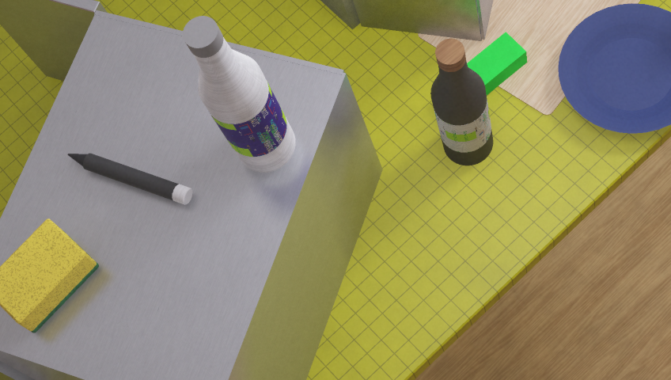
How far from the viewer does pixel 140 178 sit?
1183 mm

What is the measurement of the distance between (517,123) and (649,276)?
0.854 meters

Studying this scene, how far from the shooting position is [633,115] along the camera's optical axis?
139.2 centimetres

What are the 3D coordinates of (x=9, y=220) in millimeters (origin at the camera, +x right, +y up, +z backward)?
(-332, -31, -1213)

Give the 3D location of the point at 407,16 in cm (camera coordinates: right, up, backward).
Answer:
(8.9, 21.2, -145.8)

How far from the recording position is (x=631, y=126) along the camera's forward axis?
4.521ft

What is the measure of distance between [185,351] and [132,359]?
0.052 meters

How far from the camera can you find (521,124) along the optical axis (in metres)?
1.425

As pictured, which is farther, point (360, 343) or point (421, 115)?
point (421, 115)

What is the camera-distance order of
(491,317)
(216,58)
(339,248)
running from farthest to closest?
(491,317) > (339,248) > (216,58)

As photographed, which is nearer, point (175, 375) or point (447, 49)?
point (175, 375)

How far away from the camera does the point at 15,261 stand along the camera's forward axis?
1.151 metres

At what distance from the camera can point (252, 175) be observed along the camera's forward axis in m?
1.181

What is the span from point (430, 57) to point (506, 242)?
261 mm

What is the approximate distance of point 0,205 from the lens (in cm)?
151.5

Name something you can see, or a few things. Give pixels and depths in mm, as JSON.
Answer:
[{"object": "sponge", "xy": [43, 275], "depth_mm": 1140}]

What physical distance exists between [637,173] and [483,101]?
3.392ft

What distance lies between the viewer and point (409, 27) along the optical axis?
148.4cm
